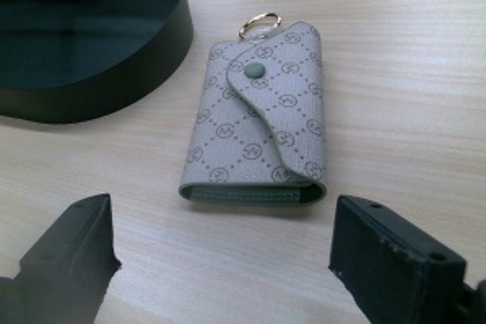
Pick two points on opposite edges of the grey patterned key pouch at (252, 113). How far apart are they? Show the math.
True span ≈ 5.9 cm
Opposite edges: (199, 113), (322, 113)
Apparent span = 322 − 199 = 123 px
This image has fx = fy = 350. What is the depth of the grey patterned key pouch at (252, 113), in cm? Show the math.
Distance = focal length × true span ÷ apparent span = 350 × 5.9 ÷ 123 = 16.8 cm
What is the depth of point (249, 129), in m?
0.163
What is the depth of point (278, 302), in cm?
14.0
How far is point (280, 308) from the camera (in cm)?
13.9
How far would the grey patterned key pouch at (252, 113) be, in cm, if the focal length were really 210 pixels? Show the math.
Distance = focal length × true span ÷ apparent span = 210 × 5.9 ÷ 123 = 10.1 cm
